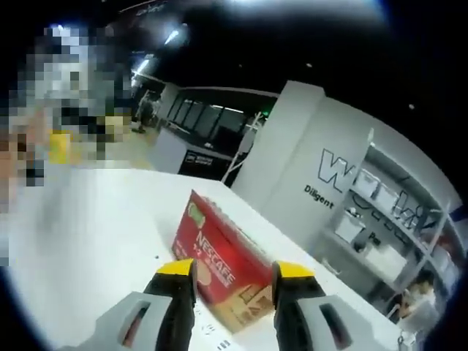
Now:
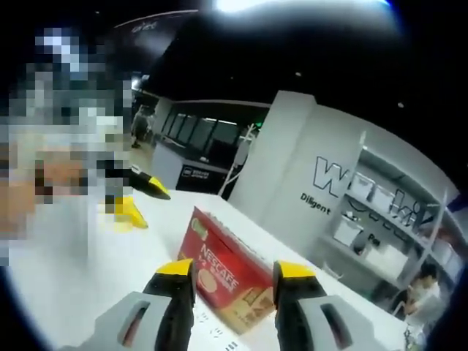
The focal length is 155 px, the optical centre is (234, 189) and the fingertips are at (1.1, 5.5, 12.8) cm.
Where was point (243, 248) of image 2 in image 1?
[243, 239]
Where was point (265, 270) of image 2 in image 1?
[265, 264]
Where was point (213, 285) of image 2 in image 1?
[208, 278]
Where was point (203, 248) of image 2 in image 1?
[199, 236]
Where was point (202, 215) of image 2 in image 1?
[200, 200]
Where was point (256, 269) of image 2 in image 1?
[255, 262]
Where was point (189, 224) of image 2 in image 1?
[186, 208]
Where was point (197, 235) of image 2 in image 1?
[193, 221]
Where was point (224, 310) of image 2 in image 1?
[218, 306]
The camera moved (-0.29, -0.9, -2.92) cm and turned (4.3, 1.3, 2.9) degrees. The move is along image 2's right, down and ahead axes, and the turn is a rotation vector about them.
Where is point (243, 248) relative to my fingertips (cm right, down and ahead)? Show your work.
Same point in image 1: (243, 239)
Lens distortion: small
Corrected for the turn = (243, 239) rotated by (-4.3, -1.3, -2.9) degrees = (243, 252)
Shift in y = 252 - 248 = 4 px, too small to triangulate
Depth ≈ 22.3 cm
Right of the camera ≈ 1.4 cm
Down from the camera ≈ 9.1 cm
From the fingertips = (right, down, depth) - fingertips = (1.4, 9.1, 22.3) - (1.1, 5.5, 12.8) = (0.3, 3.6, 9.5) cm
Between the fingers? no
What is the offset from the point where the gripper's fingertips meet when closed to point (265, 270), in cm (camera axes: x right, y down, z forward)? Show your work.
Same point in image 1: (265, 264)
Lens distortion: too large to triangulate
Depth ≈ 19.2 cm
Right of the camera ≈ 4.4 cm
Down from the camera ≈ 11.4 cm
From the fingertips = (right, down, depth) - fingertips = (4.4, 11.4, 19.2) - (1.1, 5.5, 12.8) = (3.3, 5.9, 6.4) cm
Between the fingers? no
